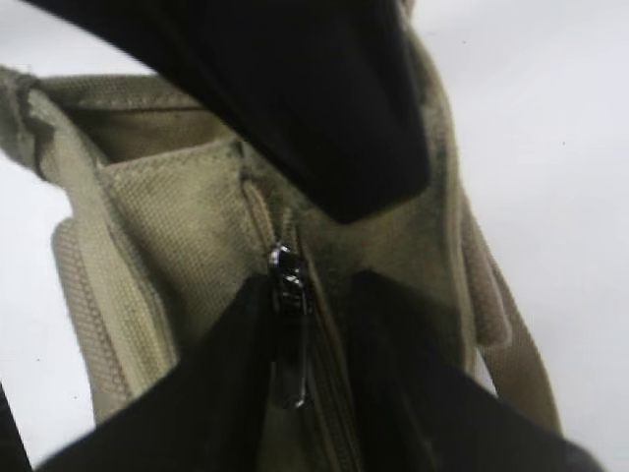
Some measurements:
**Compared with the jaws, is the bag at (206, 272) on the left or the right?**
Left, no doubt.

